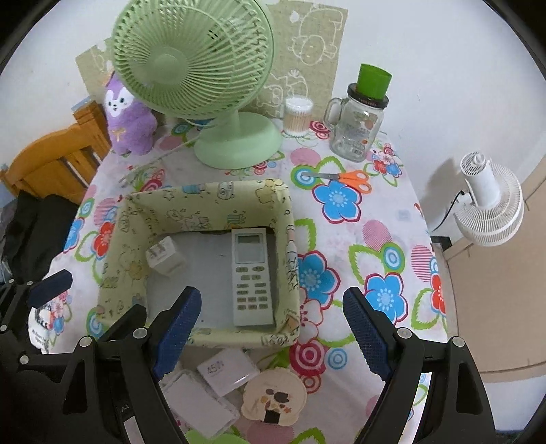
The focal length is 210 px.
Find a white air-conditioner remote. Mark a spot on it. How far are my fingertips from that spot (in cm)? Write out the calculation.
Where the fingertips would meet: pixel (273, 291), depth ≈ 12.9 cm
White air-conditioner remote: pixel (253, 304), depth ≈ 22.2 cm
Ahead = object depth − fingertip depth = 22.2 − 12.9 = 9.3 cm
Right of the fingertips ≈ -2.1 cm
Down from the fingertips ≈ 4.1 cm
Total distance = √(ahead² + right² + down²) = √(9.3² + (-2.1)² + 4.1²) = 10.4 cm
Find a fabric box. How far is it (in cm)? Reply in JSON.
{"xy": [146, 216], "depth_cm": 23.7}
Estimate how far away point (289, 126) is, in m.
0.381
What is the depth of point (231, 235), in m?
0.283
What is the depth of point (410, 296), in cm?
25.0
